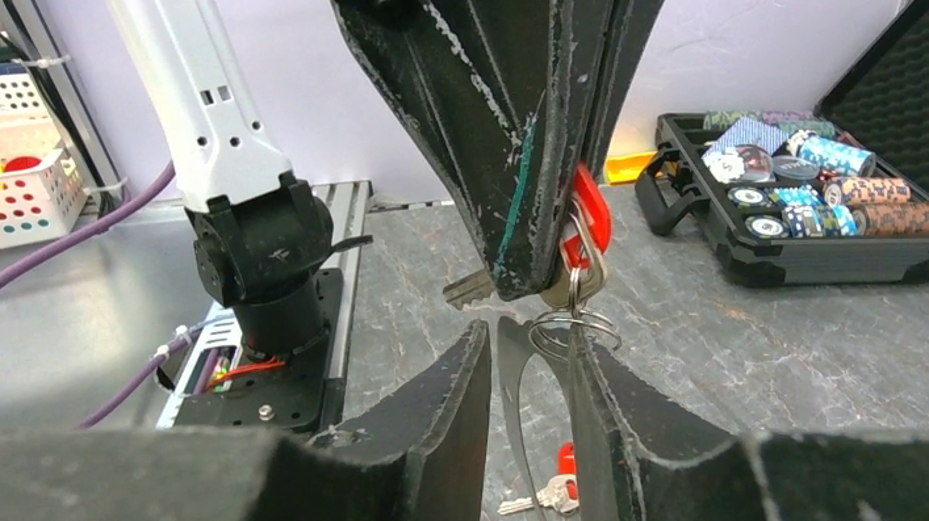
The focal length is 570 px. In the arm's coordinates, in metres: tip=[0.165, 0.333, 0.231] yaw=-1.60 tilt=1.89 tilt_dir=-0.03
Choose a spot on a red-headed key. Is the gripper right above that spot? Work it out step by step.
Red-headed key: pixel (589, 221)
Where the gripper would land: (528, 329)
Offset right in the picture ≈ 0.013 m
Offset up in the picture ≈ -0.008 m (as if seen from straight overhead; perspective puts the point's pixel above the landing spot)
Picture right, in the arm's axes = (cos(yaw), sin(yaw)) = (cos(-1.60), sin(-1.60)) = (-0.029, -1.000)
Picture up, in the arm's axes = (-sin(yaw), cos(yaw)) = (1.000, -0.029)
Move = offset right * picture right + offset up * picture up = 0.013 * (-0.029, -1.000) + (-0.008) * (1.000, -0.029) = (-0.008, -0.013) m
Goal = tip + move = (0.165, 0.333) + (-0.008, -0.013) = (0.157, 0.320) m
Length of the move = sqrt((-0.008)^2 + (-0.013)^2) = 0.015 m
Lined up (within 0.02 m)? 0.015 < 0.02, so yes
